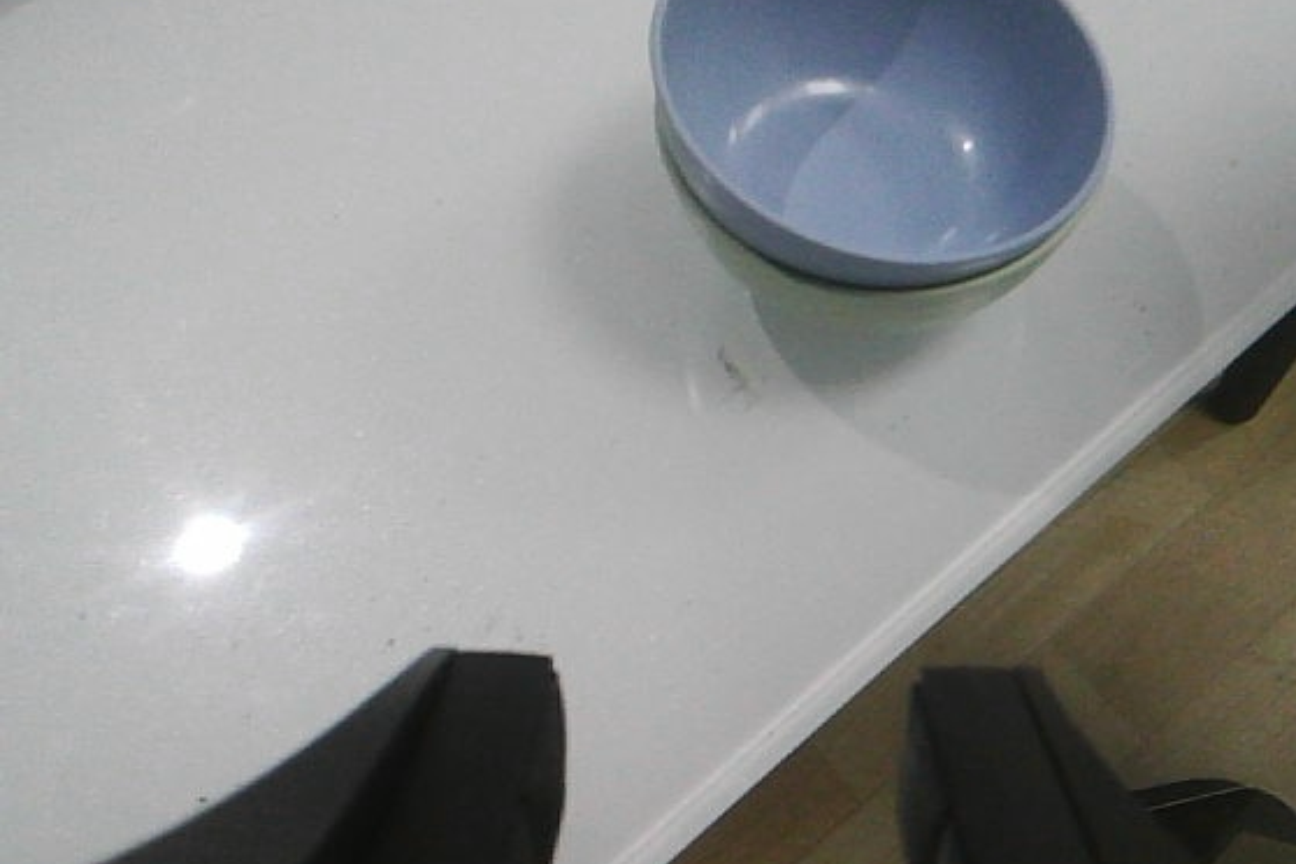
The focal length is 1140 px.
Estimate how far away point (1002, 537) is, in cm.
34.2
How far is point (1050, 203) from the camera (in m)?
0.331
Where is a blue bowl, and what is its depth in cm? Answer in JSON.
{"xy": [886, 126], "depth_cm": 38.0}
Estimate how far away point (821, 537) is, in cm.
34.0
